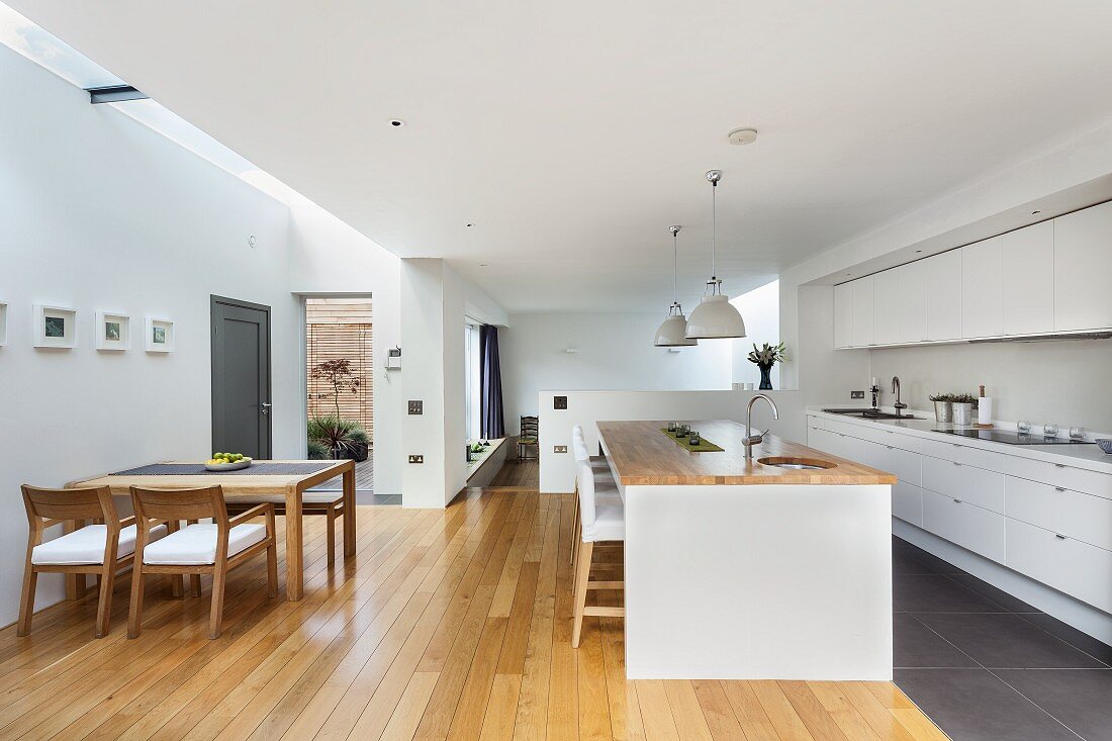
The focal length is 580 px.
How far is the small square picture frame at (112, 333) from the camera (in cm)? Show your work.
Opposite edges: (112, 312), (112, 350)
Actual size ≈ 24.6 cm
Size in pixels = 350 − 312 = 38 px
Distance = focal length × actual size / size in pixels = 580 × 24.6 / 38 = 375.5 cm
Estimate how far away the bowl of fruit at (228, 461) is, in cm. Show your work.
Opposite edges: (205, 462), (252, 462)
Actual size ≈ 31.3 cm
Size in pixels = 252 − 205 = 47 px
Distance = focal length × actual size / size in pixels = 580 × 31.3 / 47 = 386.3 cm
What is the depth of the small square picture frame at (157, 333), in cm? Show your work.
Opposite edges: (158, 318), (158, 353)
Actual size ≈ 25.0 cm
Size in pixels = 353 − 318 = 35 px
Distance = focal length × actual size / size in pixels = 580 × 25.0 / 35 = 414.3 cm
